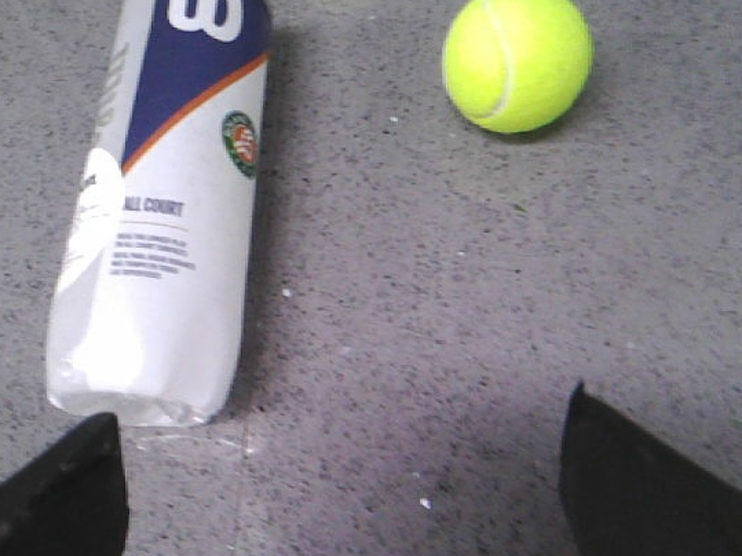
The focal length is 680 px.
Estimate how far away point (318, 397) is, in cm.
29.4
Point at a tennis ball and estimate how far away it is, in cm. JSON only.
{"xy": [519, 48], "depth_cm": 29.1}
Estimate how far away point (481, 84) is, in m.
0.305
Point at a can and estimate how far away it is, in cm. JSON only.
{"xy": [146, 310], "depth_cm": 24.7}
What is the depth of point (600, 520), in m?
0.101
